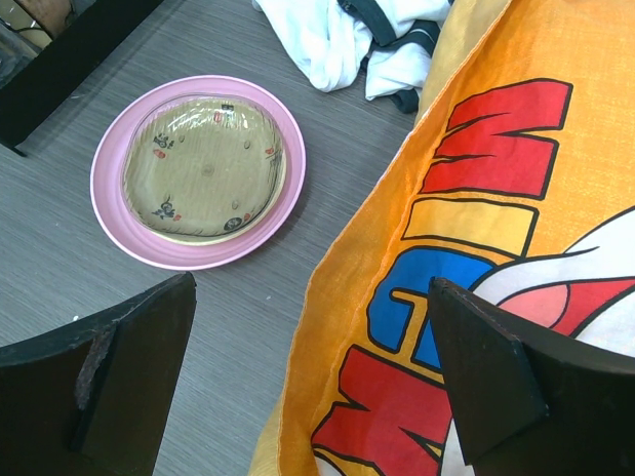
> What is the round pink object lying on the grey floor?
It is a pink plate with a smaller round tan item on it.
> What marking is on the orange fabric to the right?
Big red, yellow and blue letters outlined in black
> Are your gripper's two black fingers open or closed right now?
Open
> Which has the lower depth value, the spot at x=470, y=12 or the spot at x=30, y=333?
spot at x=470, y=12
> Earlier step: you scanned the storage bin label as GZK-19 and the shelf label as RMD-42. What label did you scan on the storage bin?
The storage bin label you scanned was GZK-19.
